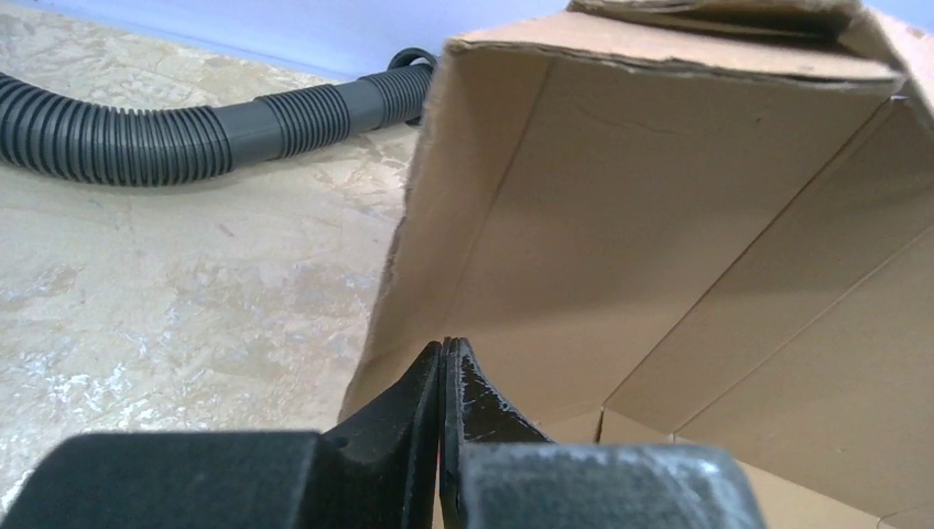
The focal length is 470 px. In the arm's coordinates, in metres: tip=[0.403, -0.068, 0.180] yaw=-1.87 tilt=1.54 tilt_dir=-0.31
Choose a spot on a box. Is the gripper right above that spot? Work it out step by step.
Box: at (666, 231)
Spot straight below the gripper: (333, 481)
Offset right in the image ≈ 0.096 m
Offset up in the image ≈ 0.072 m
Image right, in the arm's axes = (cos(yaw), sin(yaw)) = (cos(-1.87), sin(-1.87)) = (-0.295, -0.956)
Image up, in the arm's axes = (-sin(yaw), cos(yaw)) = (0.956, -0.295)
Move = offset right × image right + offset up × image up = 0.096 × (-0.295, -0.956) + 0.072 × (0.956, -0.295) = (0.041, -0.113) m
New position = tip + move = (0.403, -0.068) + (0.041, -0.113) = (0.444, -0.181) m
Length of the move = √(0.041² + (-0.113)²) = 0.120 m
Lined up (within 0.02 m)? 0.120 ≥ 0.02, so no
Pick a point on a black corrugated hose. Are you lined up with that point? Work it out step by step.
Black corrugated hose: at (83, 142)
Spot straight below the gripper: (333, 481)
Offset right in the image ≈ -0.182 m
Offset up in the image ≈ 0.151 m
Image right, in the arm's axes = (cos(yaw), sin(yaw)) = (cos(-1.87), sin(-1.87)) = (-0.295, -0.956)
Image up, in the arm's axes = (-sin(yaw), cos(yaw)) = (0.956, -0.295)
Move = offset right × image right + offset up × image up = -0.182 × (-0.295, -0.956) + 0.151 × (0.956, -0.295) = (0.198, 0.129) m
New position = tip + move = (0.403, -0.068) + (0.198, 0.129) = (0.601, 0.061) m
Length of the move = √(0.198² + 0.129²) = 0.236 m
Lined up (within 0.02 m)? 0.236 ≥ 0.02, so no
